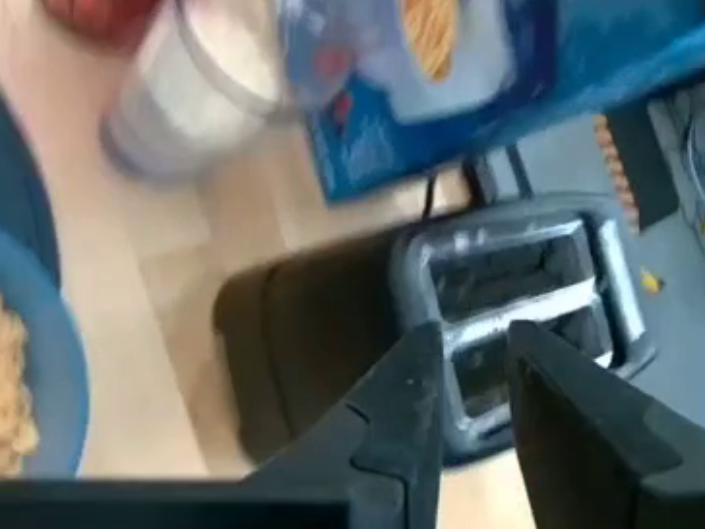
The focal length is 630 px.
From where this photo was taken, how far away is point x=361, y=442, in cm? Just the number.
6.4
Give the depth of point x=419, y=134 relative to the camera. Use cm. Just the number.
37.4
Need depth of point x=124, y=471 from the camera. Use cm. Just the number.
34.8
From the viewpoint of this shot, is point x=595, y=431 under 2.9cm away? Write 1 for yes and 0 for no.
0
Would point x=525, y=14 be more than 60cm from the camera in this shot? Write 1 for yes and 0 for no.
0
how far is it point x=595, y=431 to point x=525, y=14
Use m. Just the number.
0.289
